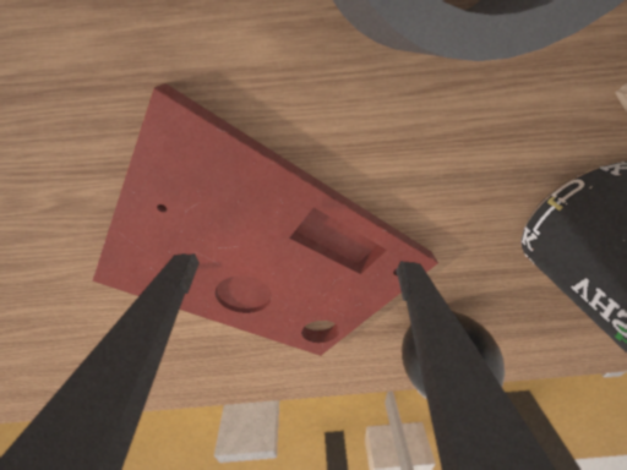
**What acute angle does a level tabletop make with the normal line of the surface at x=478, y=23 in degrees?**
90

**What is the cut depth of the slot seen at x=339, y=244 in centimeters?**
1.0

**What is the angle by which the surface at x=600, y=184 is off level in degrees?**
90

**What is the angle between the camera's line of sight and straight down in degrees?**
37

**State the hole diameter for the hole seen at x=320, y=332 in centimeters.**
3.0

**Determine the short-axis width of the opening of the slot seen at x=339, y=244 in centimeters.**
2.4

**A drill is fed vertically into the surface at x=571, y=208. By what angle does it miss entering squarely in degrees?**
90

